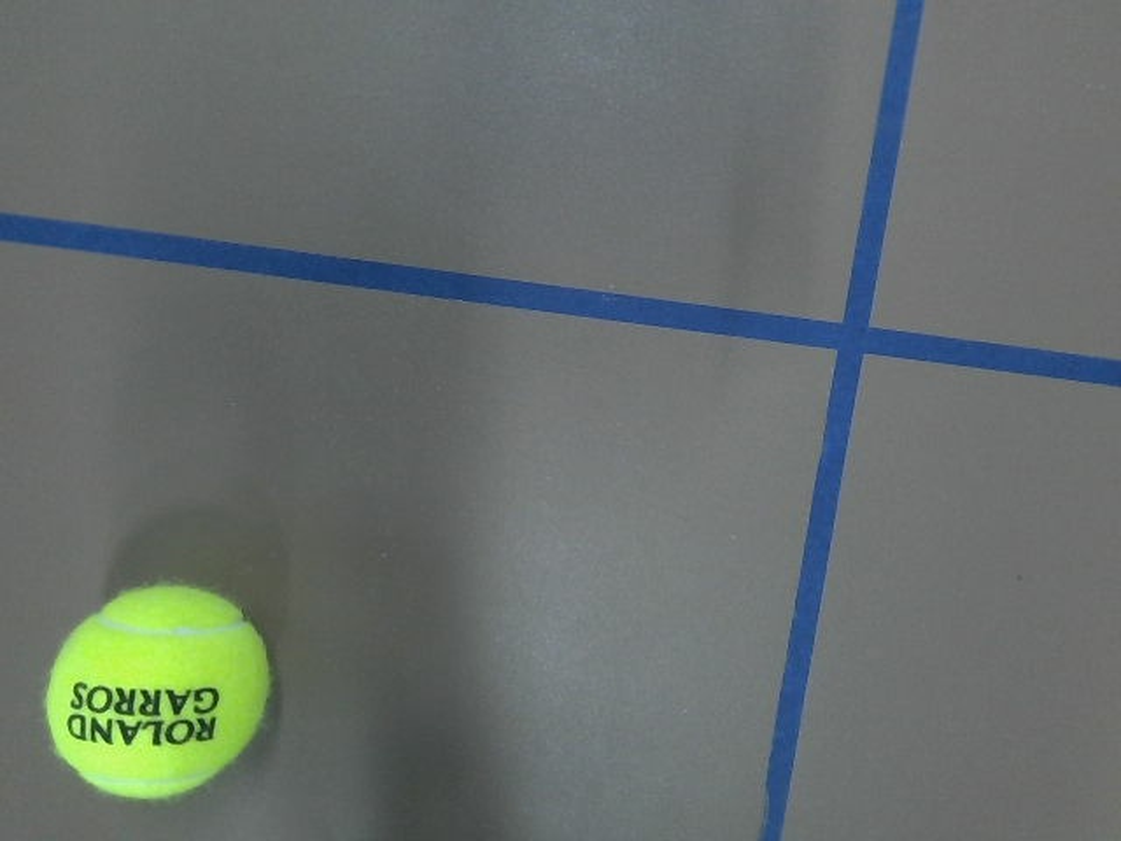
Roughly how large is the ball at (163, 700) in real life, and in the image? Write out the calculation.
Real size ≈ 6.4 cm
Endpoints: (99, 614), (216, 771)
Size in the image = √((216 - 99)² + (771 - 614)²) = 196 px
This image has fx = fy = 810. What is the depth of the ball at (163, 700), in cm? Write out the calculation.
Distance = focal length × real size / size in the image = 810 × 6.4 / 196 = 26.4 cm
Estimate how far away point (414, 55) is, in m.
0.292
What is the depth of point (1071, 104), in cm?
29.9
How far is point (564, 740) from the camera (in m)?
0.320
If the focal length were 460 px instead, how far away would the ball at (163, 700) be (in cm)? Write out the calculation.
Distance = focal length × real size / size in the image = 460 × 6.4 / 196 = 15.0 cm
